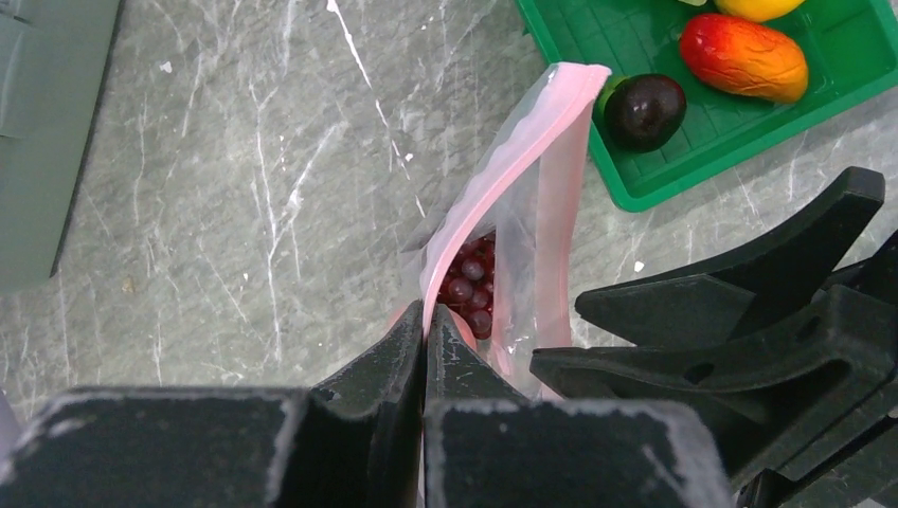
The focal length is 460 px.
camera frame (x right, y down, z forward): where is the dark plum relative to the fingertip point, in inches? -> [6.5, -5.4, 8.5]
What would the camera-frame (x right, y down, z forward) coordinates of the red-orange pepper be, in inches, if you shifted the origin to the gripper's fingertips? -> [9.7, -7.1, 8.6]
